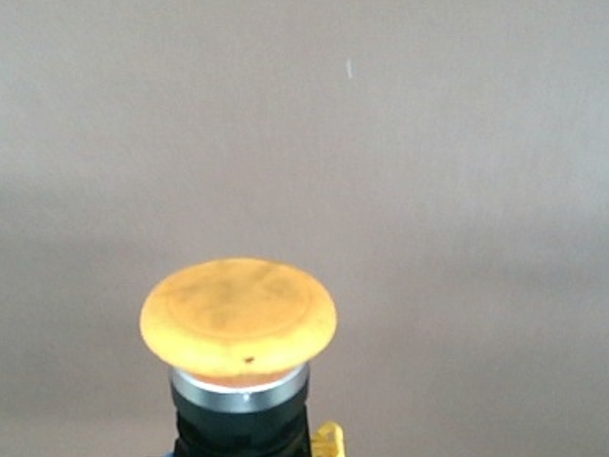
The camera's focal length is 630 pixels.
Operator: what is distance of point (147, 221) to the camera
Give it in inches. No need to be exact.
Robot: ~11 inches
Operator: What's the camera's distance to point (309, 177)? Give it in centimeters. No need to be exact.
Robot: ~29 centimeters
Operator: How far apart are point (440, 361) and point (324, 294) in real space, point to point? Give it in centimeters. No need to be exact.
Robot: ~20 centimeters
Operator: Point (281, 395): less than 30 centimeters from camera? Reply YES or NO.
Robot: YES
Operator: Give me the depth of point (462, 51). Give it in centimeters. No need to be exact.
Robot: ~29 centimeters
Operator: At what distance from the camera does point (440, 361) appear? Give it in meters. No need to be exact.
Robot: ~0.31 meters
